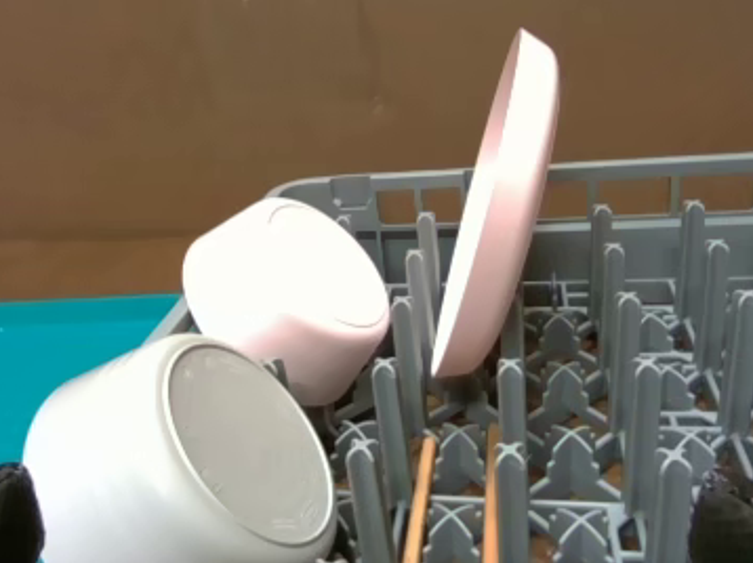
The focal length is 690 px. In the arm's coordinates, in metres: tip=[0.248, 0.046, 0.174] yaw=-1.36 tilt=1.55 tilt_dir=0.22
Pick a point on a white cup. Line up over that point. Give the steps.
White cup: at (173, 456)
Spot straight below the gripper: below the picture
Gap right in the picture ≈ -0.067 m
Gap up in the picture ≈ 0.090 m
Picture right, in the arm's axes = (cos(yaw), sin(yaw)) = (cos(-1.36), sin(-1.36)) = (0.209, -0.978)
Picture up, in the arm's axes = (-sin(yaw), cos(yaw)) = (0.978, 0.209)
Move = gap right * picture right + gap up * picture up = -0.067 * (0.209, -0.978) + 0.090 * (0.978, 0.209) = (0.074, 0.084) m
Target = tip + move = (0.248, 0.046) + (0.074, 0.084) = (0.322, 0.130) m
Distance to move = sqrt(0.074^2 + 0.084^2) = 0.112 m
Lined up to begin with (within 0.02 m)? 0.112 >= 0.02, so no
